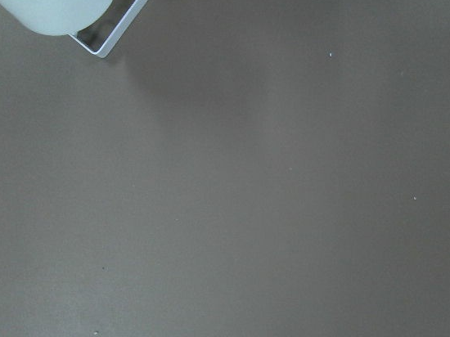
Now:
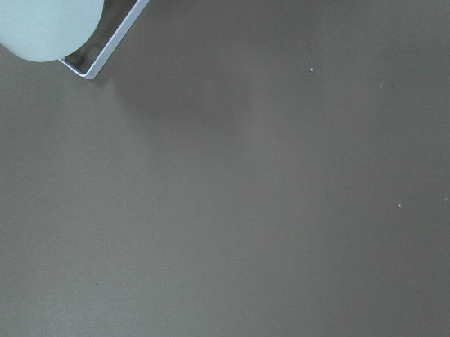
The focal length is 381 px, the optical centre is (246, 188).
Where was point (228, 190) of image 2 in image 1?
[240, 176]
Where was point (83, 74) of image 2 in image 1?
[95, 51]
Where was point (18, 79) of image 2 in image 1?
[27, 55]
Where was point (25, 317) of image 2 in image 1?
[30, 299]
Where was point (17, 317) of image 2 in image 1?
[22, 298]
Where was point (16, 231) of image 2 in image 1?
[23, 211]
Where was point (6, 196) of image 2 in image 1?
[13, 176]
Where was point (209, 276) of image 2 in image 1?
[217, 264]
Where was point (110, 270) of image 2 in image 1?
[117, 254]
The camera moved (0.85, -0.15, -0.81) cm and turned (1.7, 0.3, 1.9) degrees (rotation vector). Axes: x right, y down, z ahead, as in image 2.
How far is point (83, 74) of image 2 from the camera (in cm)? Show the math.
In image 1: (95, 51)
Lens distortion: small
Corrected for the turn = (95, 51) rotated by (-1.7, -0.3, -1.9) degrees = (90, 68)
Parallax in x = 90 − 83 = 7 px, too small to triangulate
Depth by eye ≈ 32.2 cm
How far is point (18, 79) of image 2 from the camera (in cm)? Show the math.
In image 1: (27, 55)
Lens distortion: small
Corrected for the turn = (27, 55) rotated by (-1.7, -0.3, -1.9) degrees = (22, 74)
Parallax in y = 74 − 79 = -5 px, too small to triangulate
Depth by eye ≈ 32.7 cm
